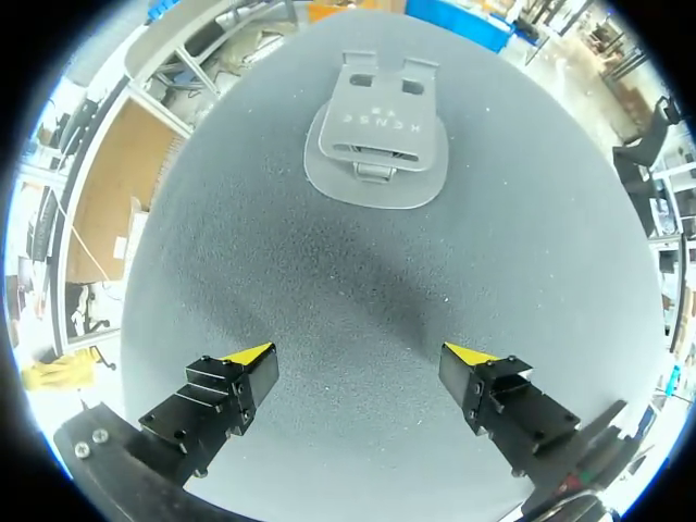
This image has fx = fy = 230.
Prompt: Tell me how much more distant the spot at (220, 334) is than the phone stand at (375, 135). Answer in inches. No need to be exact. Leave out the unit.
Response: 1

Prompt: Now find how far the spot at (377, 454) is from the phone stand at (375, 135). Answer in inches. No need to be exact. Leave out the unit.
Response: 8

Prompt: which of the spot at (332, 131) and the spot at (199, 235) does the camera see from farther away
Response: spot at (199, 235)

